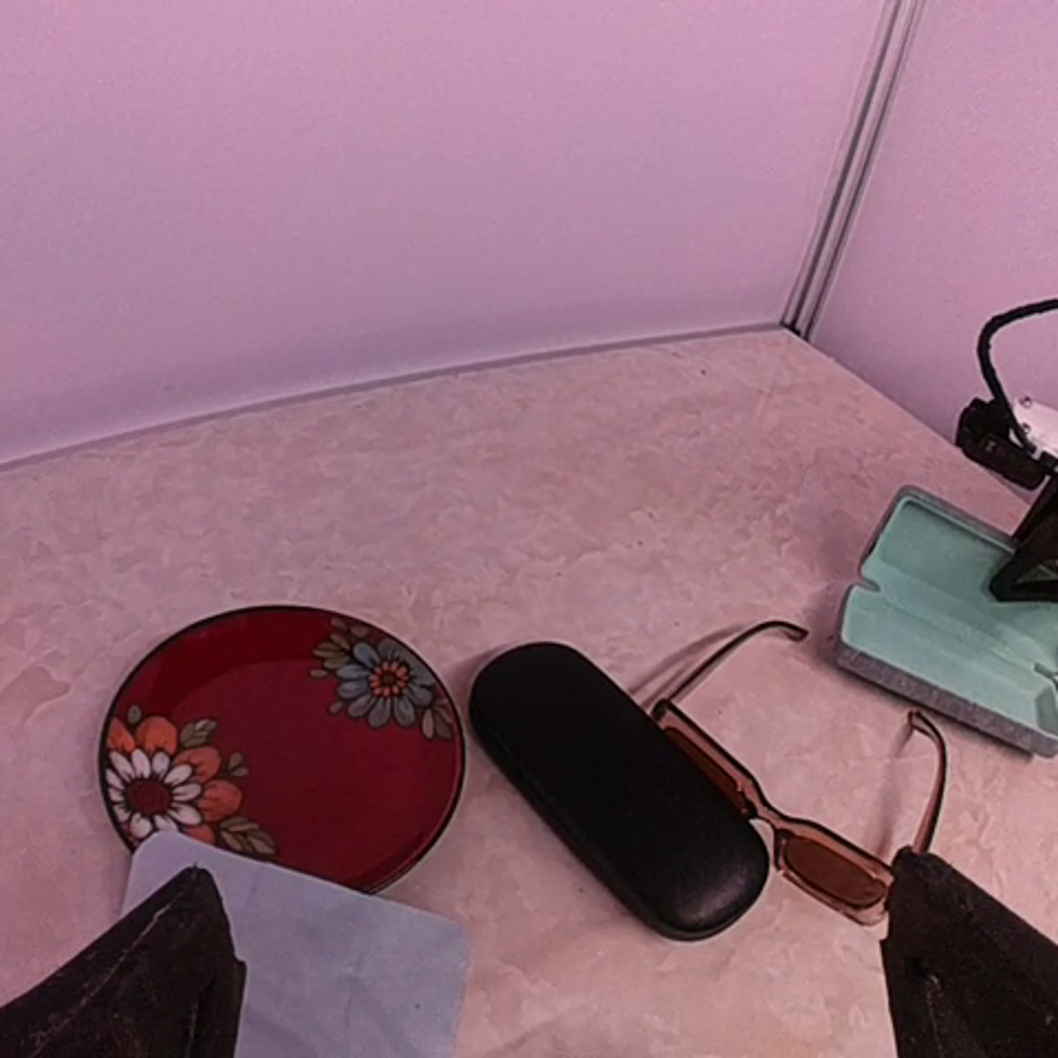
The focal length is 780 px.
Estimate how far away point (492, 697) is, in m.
0.345
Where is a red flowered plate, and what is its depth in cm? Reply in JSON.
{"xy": [289, 737], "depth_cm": 32.5}
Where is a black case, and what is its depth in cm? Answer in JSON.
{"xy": [622, 794], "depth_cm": 30.9}
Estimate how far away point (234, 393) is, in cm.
54.0
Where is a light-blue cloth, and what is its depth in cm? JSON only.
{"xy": [358, 975], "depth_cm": 25.4}
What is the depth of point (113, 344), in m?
0.458
